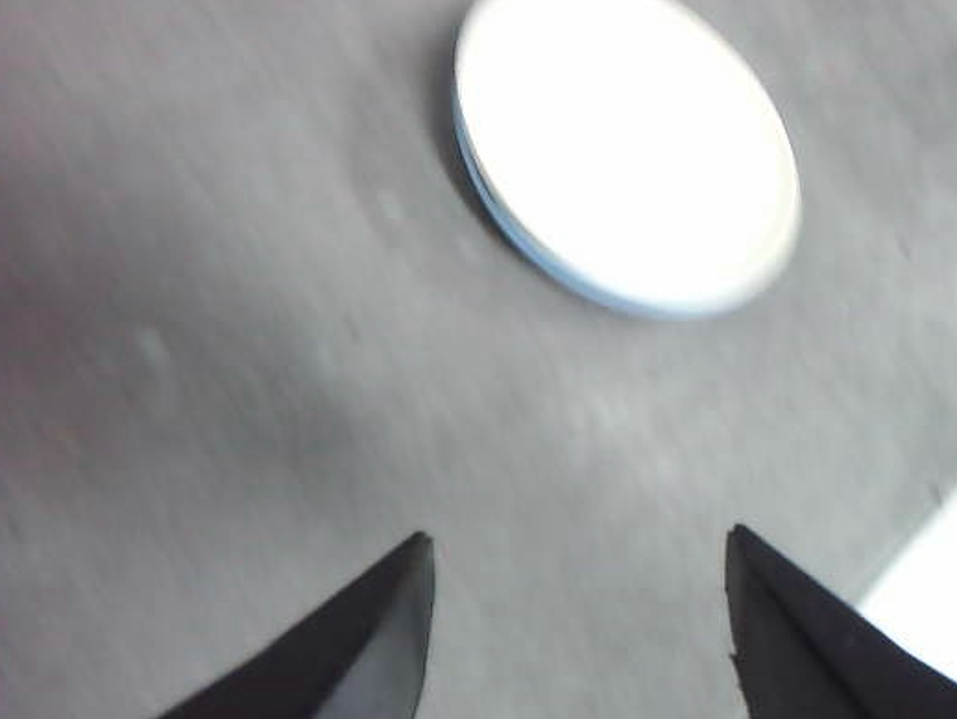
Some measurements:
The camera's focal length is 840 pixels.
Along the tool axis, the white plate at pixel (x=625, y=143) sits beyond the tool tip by 38.3 cm.
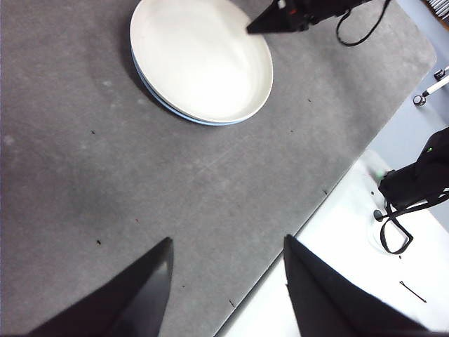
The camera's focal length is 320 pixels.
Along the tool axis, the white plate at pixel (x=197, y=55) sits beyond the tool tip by 38.6 cm.
